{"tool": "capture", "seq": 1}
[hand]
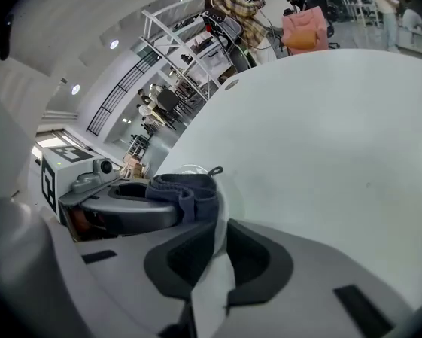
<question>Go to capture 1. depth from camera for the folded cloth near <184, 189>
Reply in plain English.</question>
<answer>About 0.110 metres.</answer>
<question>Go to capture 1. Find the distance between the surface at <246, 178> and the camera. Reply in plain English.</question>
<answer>About 0.143 metres.</answer>
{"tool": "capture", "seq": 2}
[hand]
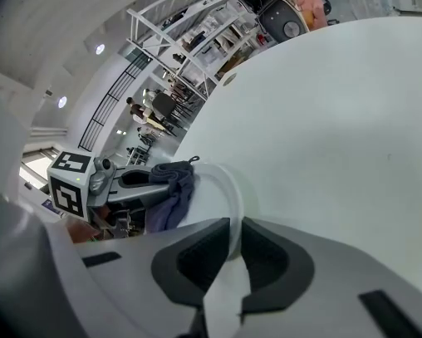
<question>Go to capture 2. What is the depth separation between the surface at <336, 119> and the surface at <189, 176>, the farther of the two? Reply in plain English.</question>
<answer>Depth difference is 0.134 metres.</answer>
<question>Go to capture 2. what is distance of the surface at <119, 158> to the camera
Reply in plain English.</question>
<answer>Looks like 6.001 metres.</answer>
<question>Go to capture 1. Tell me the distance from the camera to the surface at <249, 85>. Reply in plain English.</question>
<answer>0.243 metres or so.</answer>
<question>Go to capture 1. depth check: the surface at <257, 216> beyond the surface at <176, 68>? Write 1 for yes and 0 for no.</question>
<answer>0</answer>
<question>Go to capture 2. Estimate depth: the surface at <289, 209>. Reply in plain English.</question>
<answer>It's roughly 0.099 metres from the lens.</answer>
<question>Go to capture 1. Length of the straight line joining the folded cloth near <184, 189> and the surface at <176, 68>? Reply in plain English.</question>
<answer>Estimated: 2.213 metres.</answer>
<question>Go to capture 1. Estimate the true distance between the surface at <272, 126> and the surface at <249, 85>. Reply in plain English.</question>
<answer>roughly 0.183 metres</answer>
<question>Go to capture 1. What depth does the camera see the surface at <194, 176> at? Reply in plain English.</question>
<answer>0.130 metres from the camera.</answer>
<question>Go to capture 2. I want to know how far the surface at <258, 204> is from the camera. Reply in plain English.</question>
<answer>I'd estimate 0.127 metres.</answer>
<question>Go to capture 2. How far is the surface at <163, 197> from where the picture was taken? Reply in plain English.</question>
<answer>0.201 metres from the camera.</answer>
